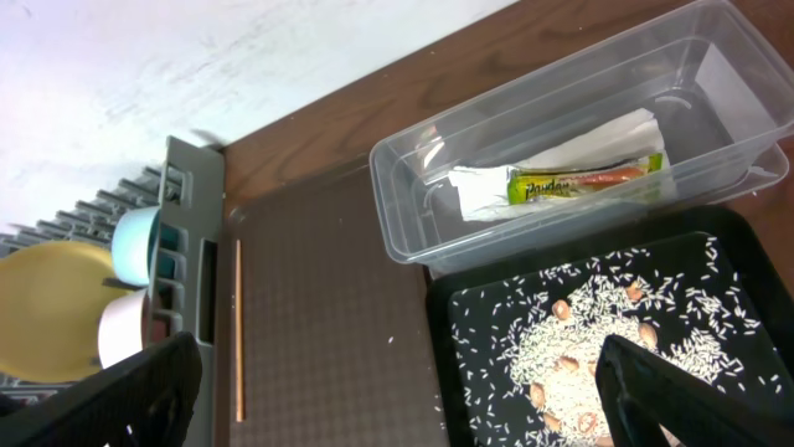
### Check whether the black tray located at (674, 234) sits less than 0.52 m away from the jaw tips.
Yes

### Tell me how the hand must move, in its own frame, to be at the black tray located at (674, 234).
0.247 m right, 0.085 m down, 0.247 m forward

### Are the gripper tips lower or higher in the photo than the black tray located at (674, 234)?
Lower

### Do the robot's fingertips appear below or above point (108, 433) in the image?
Above

